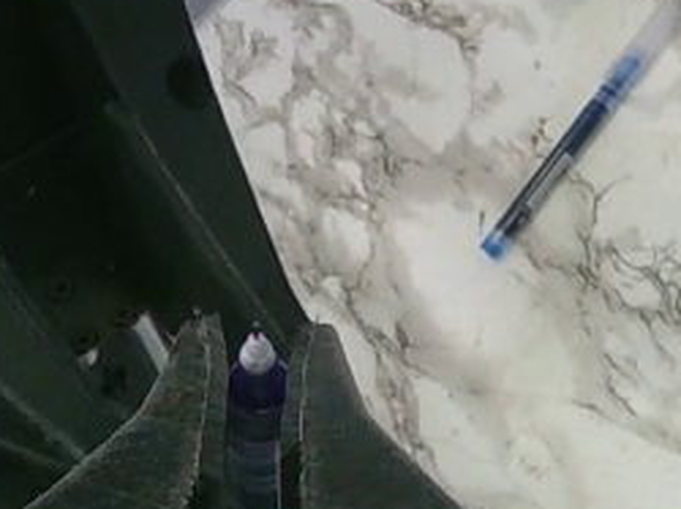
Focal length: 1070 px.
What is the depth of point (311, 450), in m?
0.096
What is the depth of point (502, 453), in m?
0.450
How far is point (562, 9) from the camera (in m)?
0.533
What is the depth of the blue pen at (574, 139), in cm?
49.5
